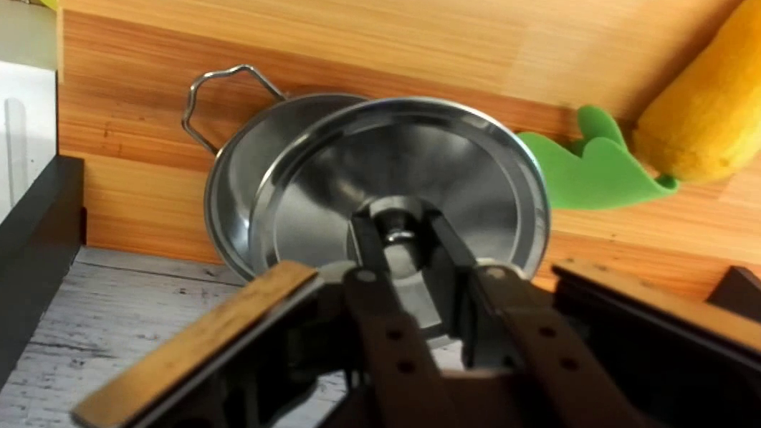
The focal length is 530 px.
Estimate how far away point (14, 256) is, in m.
0.18
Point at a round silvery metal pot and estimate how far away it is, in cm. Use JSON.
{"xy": [246, 157], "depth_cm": 19.5}
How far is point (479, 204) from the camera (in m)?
0.17
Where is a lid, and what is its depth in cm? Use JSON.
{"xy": [405, 150], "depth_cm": 16.8}
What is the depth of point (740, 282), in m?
0.27
